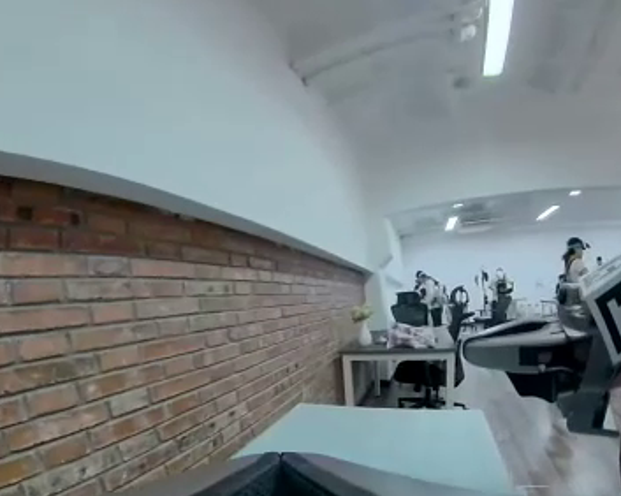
From where this photo was taken, how far away is pixel x=282, y=227?
[a] 117.3 cm
[b] 215.2 cm
[c] 63.9 cm
[a]
Pixel x=116, y=298 — depth?
[a] 20.8 cm
[b] 55.2 cm
[c] 33.9 cm
[d] 90.0 cm
[b]
How far does the camera sit from pixel x=343, y=303?
[a] 229.4 cm
[b] 423.4 cm
[a]
What distance separates pixel x=331, y=426 from the camera?
[a] 62.9 cm
[b] 36.4 cm
[a]
If I'm looking through this camera, how far away is pixel x=194, y=127?
[a] 47.5 cm
[b] 29.1 cm
[c] 77.5 cm
[d] 17.8 cm
[c]
How far from the camera would you say pixel x=220, y=208 is?
[a] 80.9 cm
[b] 180.8 cm
[c] 270.3 cm
[d] 120.9 cm
[a]
